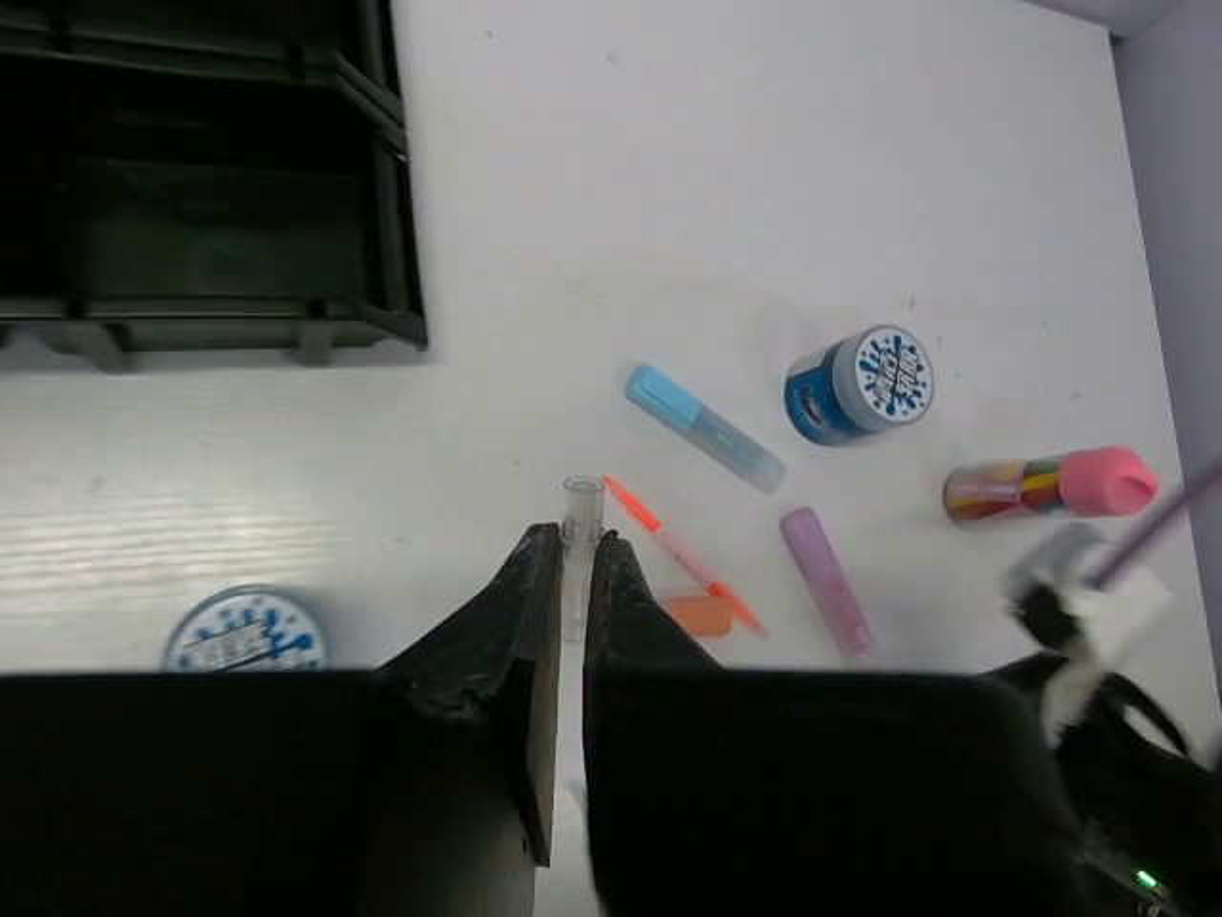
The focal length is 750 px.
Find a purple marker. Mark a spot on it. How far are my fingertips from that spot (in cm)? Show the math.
Where the fingertips would meet: pixel (580, 549), depth ≈ 14.9 cm
Purple marker: pixel (808, 543), depth ≈ 47.5 cm
Ahead = object depth - fingertip depth = 47.5 - 14.9 = 32.6 cm
Right of the fingertips ≈ 13.1 cm
Down from the fingertips ≈ 3.3 cm
Distance = √(ahead² + right² + down²) = √(32.6² + 13.1² + 3.3²) = 35.3 cm
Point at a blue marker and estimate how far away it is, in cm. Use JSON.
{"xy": [663, 400], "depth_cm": 45.1}
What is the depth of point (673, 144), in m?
0.502
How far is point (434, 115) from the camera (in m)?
0.441
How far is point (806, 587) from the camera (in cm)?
48.8
